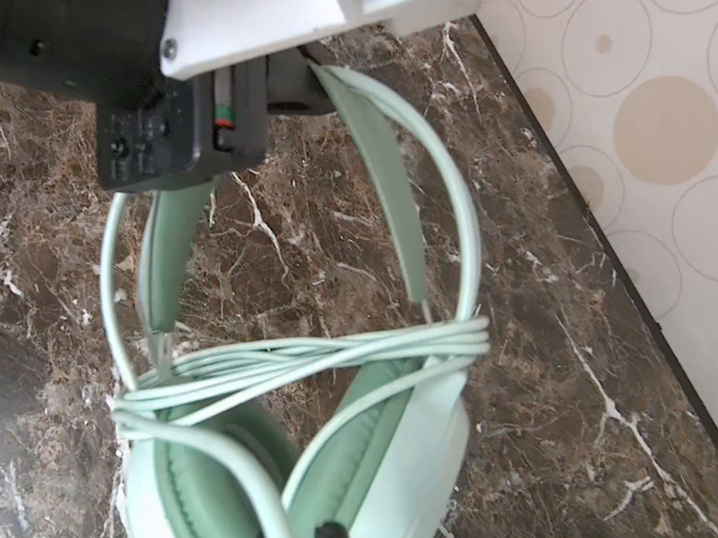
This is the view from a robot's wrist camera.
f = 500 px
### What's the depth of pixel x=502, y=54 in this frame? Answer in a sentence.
The z-distance from the camera to pixel x=502, y=54 is 700 millimetres.

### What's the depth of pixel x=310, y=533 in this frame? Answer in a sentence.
The z-distance from the camera to pixel x=310, y=533 is 133 millimetres.

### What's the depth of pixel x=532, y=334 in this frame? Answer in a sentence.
The z-distance from the camera to pixel x=532, y=334 is 541 millimetres.

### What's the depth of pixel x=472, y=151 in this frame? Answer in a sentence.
The z-distance from the camera to pixel x=472, y=151 is 604 millimetres.

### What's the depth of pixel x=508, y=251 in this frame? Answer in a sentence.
The z-distance from the camera to pixel x=508, y=251 is 568 millimetres.

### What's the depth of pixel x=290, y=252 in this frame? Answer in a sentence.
The z-distance from the camera to pixel x=290, y=252 is 489 millimetres.

